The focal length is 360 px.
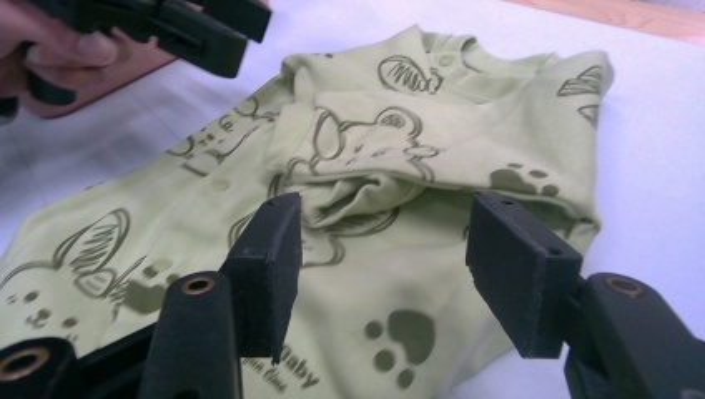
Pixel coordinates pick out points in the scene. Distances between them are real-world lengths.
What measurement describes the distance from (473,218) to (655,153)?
0.172m

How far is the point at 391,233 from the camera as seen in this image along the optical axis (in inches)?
7.04

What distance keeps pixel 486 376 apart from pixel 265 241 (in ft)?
0.372

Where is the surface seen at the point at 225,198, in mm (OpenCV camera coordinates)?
(-72, 0, 206)

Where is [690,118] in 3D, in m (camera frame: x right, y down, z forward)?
(0.199, -0.047, 0.211)

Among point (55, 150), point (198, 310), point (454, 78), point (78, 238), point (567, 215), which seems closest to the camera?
point (198, 310)

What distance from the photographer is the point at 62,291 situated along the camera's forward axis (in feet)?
0.565

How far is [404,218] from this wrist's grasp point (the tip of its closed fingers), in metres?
0.073

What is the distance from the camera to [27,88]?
22.2 centimetres

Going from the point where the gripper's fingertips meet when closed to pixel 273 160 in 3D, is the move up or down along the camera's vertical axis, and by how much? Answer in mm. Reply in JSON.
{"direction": "up", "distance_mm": 27}

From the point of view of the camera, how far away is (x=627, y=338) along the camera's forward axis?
0.053 m

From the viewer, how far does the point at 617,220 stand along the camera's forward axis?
176 mm

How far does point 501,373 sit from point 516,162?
9.2 centimetres

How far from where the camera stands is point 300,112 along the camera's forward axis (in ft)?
0.711

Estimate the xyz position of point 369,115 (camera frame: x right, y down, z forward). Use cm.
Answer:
(1.1, -5.0, 21.9)

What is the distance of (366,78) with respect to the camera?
25.1cm

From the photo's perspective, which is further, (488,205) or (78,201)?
(78,201)

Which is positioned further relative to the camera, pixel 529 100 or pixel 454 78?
pixel 454 78

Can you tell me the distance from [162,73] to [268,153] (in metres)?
0.200

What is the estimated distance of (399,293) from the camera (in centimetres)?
14.2

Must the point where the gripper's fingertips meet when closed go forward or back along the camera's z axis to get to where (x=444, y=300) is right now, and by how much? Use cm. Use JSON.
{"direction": "forward", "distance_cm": 2.3}

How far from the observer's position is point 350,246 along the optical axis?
0.175 m

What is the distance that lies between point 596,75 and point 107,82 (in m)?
0.358

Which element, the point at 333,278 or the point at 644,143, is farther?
the point at 644,143

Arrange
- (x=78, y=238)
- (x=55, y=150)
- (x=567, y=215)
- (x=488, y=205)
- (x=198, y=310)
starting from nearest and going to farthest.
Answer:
(x=198, y=310) < (x=488, y=205) < (x=567, y=215) < (x=78, y=238) < (x=55, y=150)

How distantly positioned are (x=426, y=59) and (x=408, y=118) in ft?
0.247

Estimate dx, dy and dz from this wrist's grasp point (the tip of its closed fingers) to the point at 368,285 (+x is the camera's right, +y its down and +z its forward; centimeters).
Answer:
(-0.2, 2.9, 3.5)
